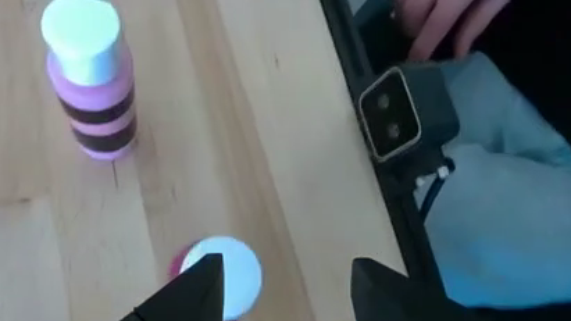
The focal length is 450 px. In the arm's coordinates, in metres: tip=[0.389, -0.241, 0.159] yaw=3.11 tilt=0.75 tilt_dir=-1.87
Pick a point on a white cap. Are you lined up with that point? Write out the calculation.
White cap: pixel (242, 275)
Spot straight below the gripper: (251, 297)
Gap right in the picture: about -0.003 m
Gap up in the picture: about 0.007 m
Picture right, in the arm's axes = (cos(yaw), sin(yaw)) = (cos(3.11), sin(3.11)) = (-1.000, 0.032)
Picture up, in the arm's axes = (-sin(yaw), cos(yaw)) = (-0.032, -1.000)
Move = gap right * picture right + gap up * picture up = -0.003 * (-1.000, 0.032) + 0.007 * (-0.032, -1.000) = (0.003, -0.007) m
New position = tip + move = (0.389, -0.241) + (0.003, -0.007) = (0.392, -0.248) m
Distance to move = sqrt(0.003^2 + (-0.007)^2) = 0.008 m
Lined up (within 0.02 m)? 0.008 < 0.02, so yes
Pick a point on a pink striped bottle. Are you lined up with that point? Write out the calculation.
Pink striped bottle: pixel (88, 77)
Spot straight below the gripper: (251, 297)
Gap right in the picture: about -0.061 m
Gap up in the picture: about 0.080 m
Picture right, in the arm's axes = (cos(yaw), sin(yaw)) = (cos(3.11), sin(3.11)) = (-1.000, 0.032)
Picture up, in the arm's axes = (-sin(yaw), cos(yaw)) = (-0.032, -1.000)
Move = gap right * picture right + gap up * picture up = -0.061 * (-1.000, 0.032) + 0.080 * (-0.032, -1.000) = (0.058, -0.082) m
New position = tip + move = (0.389, -0.241) + (0.058, -0.082) = (0.447, -0.323) m
Distance to move = sqrt(0.058^2 + (-0.082)^2) = 0.100 m
Lined up (within 0.02 m)? 0.100 >= 0.02, so no
